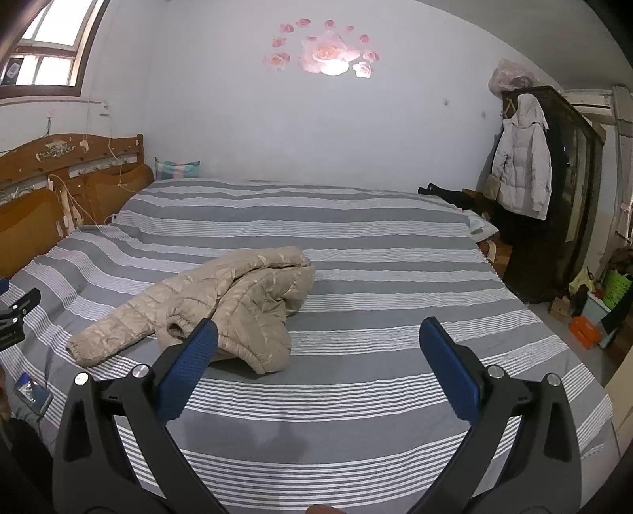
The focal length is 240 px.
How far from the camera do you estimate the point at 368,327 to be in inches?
24.65

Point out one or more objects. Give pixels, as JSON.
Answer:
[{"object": "hanging white coat", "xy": [522, 157]}, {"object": "floor", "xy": [559, 331]}, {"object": "phone", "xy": [33, 393]}, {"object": "dark wardrobe", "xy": [554, 189]}]

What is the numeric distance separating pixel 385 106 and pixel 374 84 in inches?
7.87

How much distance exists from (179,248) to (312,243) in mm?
639

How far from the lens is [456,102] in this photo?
148.1 cm

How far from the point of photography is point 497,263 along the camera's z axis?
1537 mm

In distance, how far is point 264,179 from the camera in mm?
1738

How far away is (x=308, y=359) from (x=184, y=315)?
11.06 inches

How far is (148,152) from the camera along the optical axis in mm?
1588

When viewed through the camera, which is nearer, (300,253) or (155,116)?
(300,253)

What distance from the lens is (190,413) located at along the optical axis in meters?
0.332

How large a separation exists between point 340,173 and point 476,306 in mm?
1342

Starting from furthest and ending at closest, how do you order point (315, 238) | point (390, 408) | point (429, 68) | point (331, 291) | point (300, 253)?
1. point (429, 68)
2. point (315, 238)
3. point (331, 291)
4. point (300, 253)
5. point (390, 408)

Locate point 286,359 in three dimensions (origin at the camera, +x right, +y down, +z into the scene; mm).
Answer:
(-58, 216, 461)

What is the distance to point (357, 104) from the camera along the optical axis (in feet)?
5.078

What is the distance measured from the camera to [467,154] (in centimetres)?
165.1

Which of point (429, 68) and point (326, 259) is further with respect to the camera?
point (429, 68)

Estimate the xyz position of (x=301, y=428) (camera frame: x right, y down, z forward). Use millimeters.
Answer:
(-23, 303, 345)
